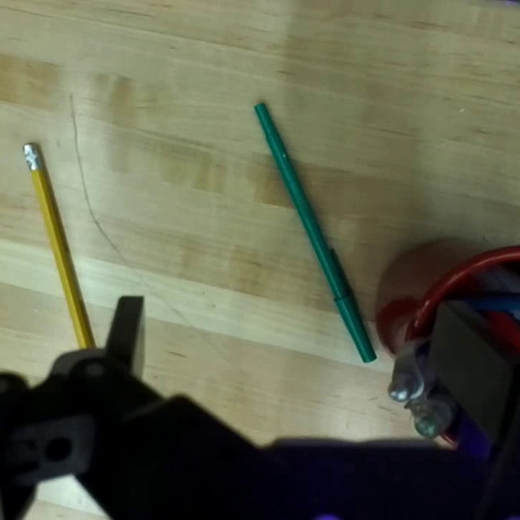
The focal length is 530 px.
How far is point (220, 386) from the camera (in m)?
0.31
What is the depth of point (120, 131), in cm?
30.0
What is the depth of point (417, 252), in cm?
29.0
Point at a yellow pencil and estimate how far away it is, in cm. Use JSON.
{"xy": [31, 150], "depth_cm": 30.2}
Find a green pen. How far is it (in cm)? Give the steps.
Pixel: (346, 304)
Opposite edges: (261, 103), (370, 361)
Span in the image = sqrt((370 - 261)^2 + (361 - 103)^2) = 280 px
Actual span: about 15.4 cm
Depth = focal length * actual span / span in the image = 530 * 15.4 / 280 = 29.1 cm
